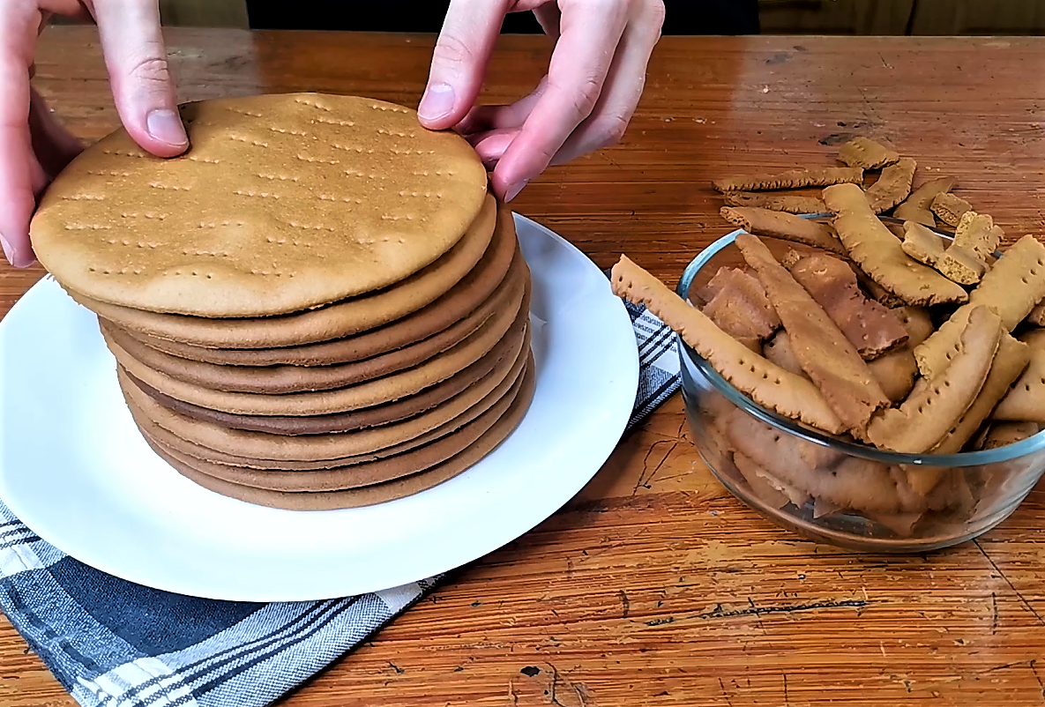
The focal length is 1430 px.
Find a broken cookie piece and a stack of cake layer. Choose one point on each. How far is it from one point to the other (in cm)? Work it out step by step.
Broken cookie piece: pixel (727, 352), depth ≈ 58.5 cm
Stack of cake layer: pixel (303, 299), depth ≈ 55.2 cm
Difference across the image ≈ 17.0 cm
Depth difference = 58.5 − 55.2 = 3.3 cm
Straight-line distance = √(difference across the image² + depth difference²) = √(17.0² + 3.3²) = 17.3 cm
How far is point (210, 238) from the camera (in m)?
0.580
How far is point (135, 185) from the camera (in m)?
0.618
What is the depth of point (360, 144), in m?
0.649
